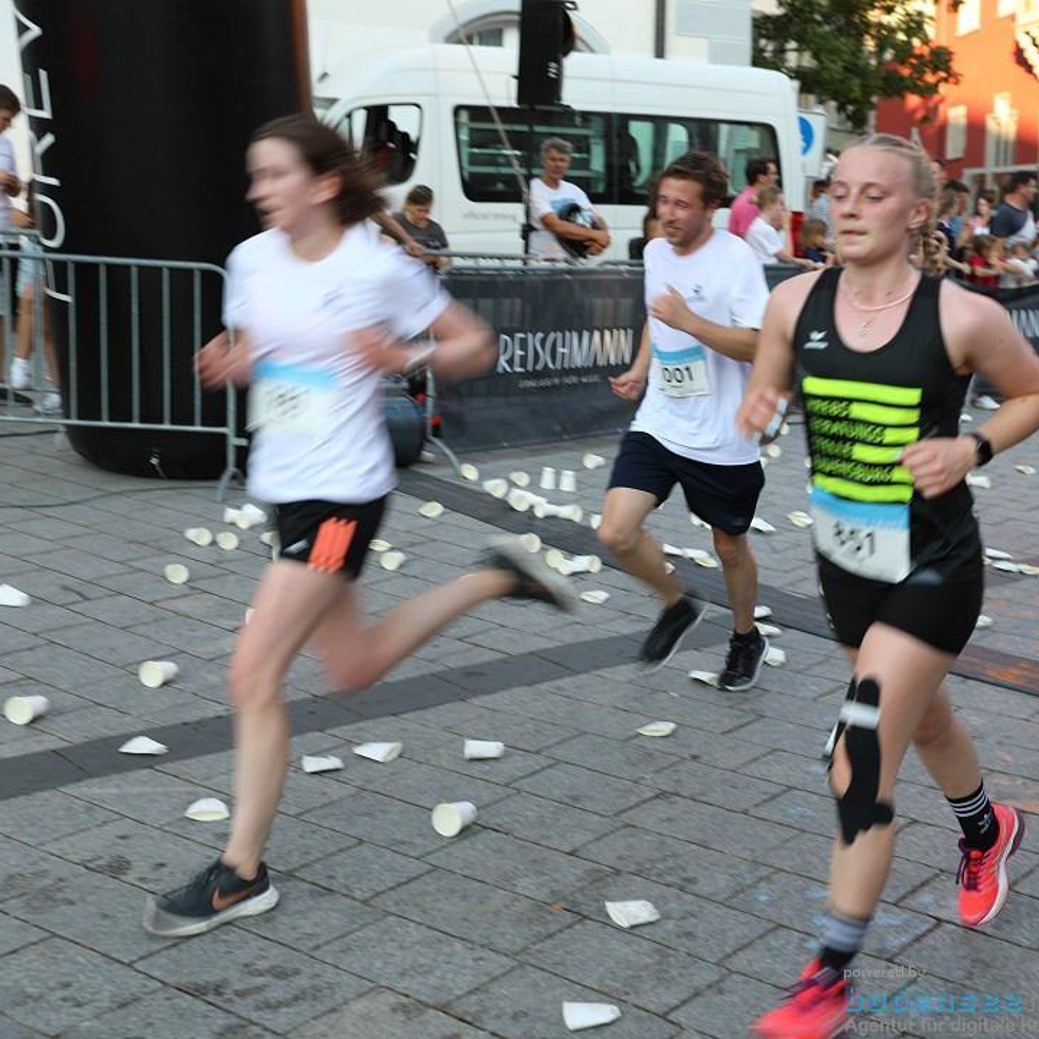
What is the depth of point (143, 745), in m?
4.508
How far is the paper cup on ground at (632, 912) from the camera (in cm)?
362.5
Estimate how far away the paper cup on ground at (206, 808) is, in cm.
409.4
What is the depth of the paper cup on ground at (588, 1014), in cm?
314.5
